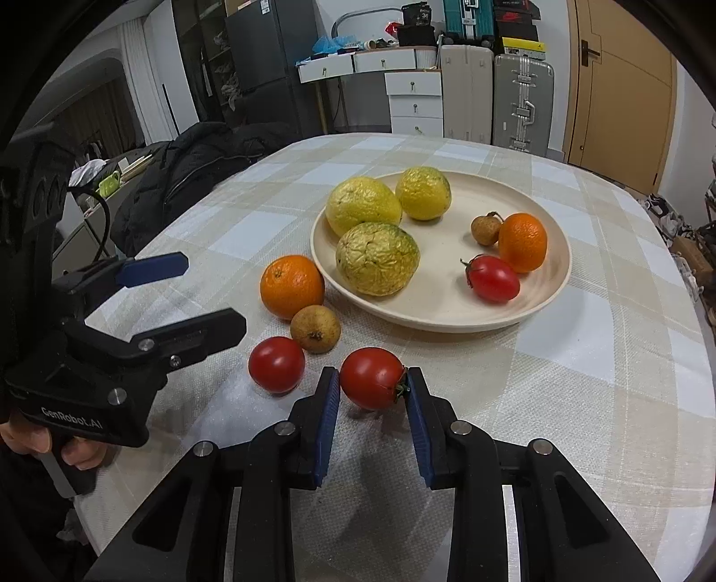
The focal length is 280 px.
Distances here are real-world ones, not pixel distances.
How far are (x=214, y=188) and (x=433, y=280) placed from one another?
0.759m

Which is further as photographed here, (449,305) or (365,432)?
(449,305)

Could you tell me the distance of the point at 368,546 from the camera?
0.302ft

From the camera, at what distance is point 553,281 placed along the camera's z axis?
0.529 feet

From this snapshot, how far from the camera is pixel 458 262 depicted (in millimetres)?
201

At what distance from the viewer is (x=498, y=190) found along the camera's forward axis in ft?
0.775

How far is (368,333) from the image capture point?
0.173m

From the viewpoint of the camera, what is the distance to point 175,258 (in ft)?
0.537

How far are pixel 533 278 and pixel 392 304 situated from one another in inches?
4.31

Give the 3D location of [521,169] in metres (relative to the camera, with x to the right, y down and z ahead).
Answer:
(0.226, -0.209, 0.327)

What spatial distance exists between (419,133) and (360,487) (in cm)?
196.2

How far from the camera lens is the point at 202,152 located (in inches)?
23.23

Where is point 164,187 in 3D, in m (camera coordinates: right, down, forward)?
(-0.563, -0.332, 0.534)

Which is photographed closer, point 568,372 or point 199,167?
point 568,372

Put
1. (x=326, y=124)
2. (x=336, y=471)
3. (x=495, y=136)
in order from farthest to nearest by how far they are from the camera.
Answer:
(x=326, y=124), (x=495, y=136), (x=336, y=471)

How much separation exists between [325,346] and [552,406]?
0.137 m

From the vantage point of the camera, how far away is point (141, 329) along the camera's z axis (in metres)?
0.200

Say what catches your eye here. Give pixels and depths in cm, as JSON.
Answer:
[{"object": "cream plate", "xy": [551, 296], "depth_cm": 13.9}, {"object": "red tomato", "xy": [276, 365], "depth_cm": 13.3}, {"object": "brown fruit", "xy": [316, 329], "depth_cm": 14.9}, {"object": "black jacket", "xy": [193, 166], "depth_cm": 57.1}]
